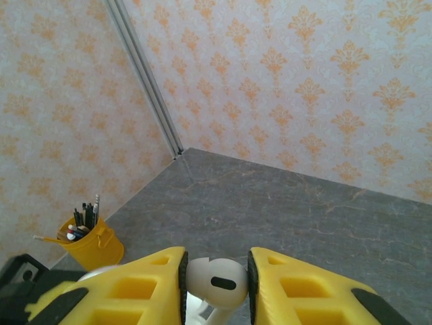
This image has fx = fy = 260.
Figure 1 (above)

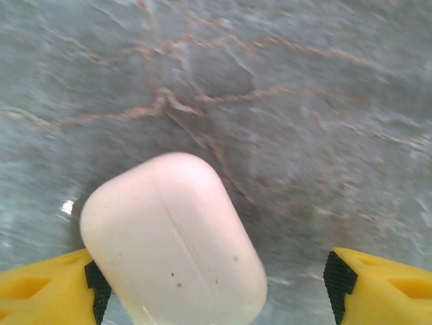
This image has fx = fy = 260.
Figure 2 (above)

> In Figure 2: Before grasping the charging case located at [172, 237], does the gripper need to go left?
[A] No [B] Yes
B
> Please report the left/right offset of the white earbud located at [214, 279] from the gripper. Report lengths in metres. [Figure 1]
Left 0.002 m.
